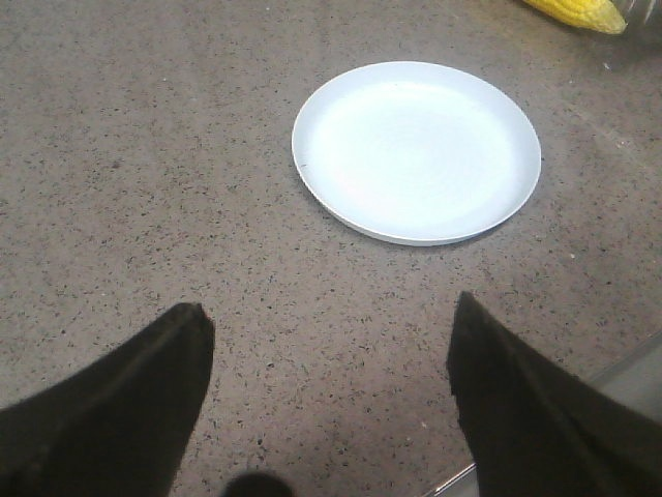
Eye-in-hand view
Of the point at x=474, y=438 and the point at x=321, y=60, the point at x=321, y=60 is lower.
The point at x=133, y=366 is 20.5 centimetres above the work surface.
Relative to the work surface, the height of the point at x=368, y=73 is 1.7 centimetres.
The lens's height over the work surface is 28.8 centimetres.
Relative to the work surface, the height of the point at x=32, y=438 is 21.9 centimetres.
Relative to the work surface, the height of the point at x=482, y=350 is 19.1 centimetres.
